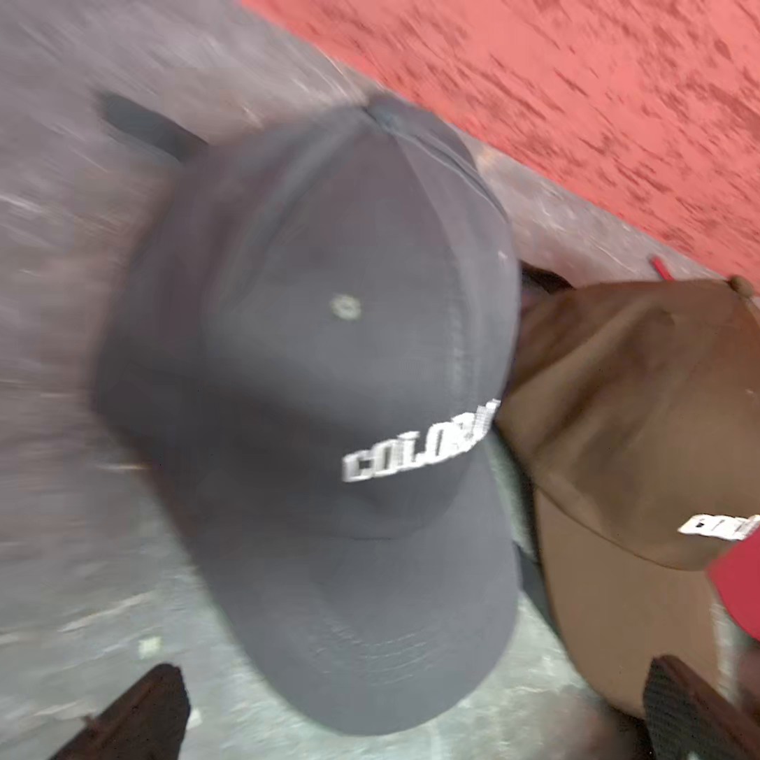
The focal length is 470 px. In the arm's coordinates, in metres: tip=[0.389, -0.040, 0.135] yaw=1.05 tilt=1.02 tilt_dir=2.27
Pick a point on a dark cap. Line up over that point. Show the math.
Dark cap: at (306, 351)
Going straight down, the gripper lands at: (271, 676)
Offset right in the image ≈ -0.022 m, ignoring height (the point only appears right of the landing spot because of the viewpoint)
Offset up in the image ≈ 0.083 m
Image right, in the arm's axes = (cos(yaw), sin(yaw)) = (cos(1.05), sin(1.05)) = (0.498, 0.867)
Image up, in the arm's axes = (-sin(yaw), cos(yaw)) = (-0.867, 0.498)
Move = offset right · image right + offset up · image up = -0.022 · (0.498, 0.867) + 0.083 · (-0.867, 0.498) = (-0.083, 0.022) m
Target = tip + move = (0.389, -0.040) + (-0.083, 0.022) = (0.306, -0.018) m
Length of the move = √((-0.083)² + 0.022²) = 0.086 m
Already lined up (within 0.02 m)? 0.086 ≥ 0.02, so no
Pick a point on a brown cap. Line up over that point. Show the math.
Brown cap: at (647, 421)
Going straight down, the gripper lands at: (271, 676)
Offset right in the image ≈ 0.142 m
Offset up in the image ≈ 0.100 m
Image right, in the arm's axes = (cos(yaw), sin(yaw)) = (cos(1.05), sin(1.05)) = (0.498, 0.867)
Image up, in the arm's axes = (-sin(yaw), cos(yaw)) = (-0.867, 0.498)
Move = offset right · image right + offset up · image up = 0.142 · (0.498, 0.867) + 0.100 · (-0.867, 0.498) = (-0.016, 0.173) m
Target = tip + move = (0.389, -0.040) + (-0.016, 0.173) = (0.373, 0.133) m
Length of the move = √((-0.016)² + 0.173²) = 0.174 m
Already lined up (within 0.02 m)? 0.174 ≥ 0.02, so no
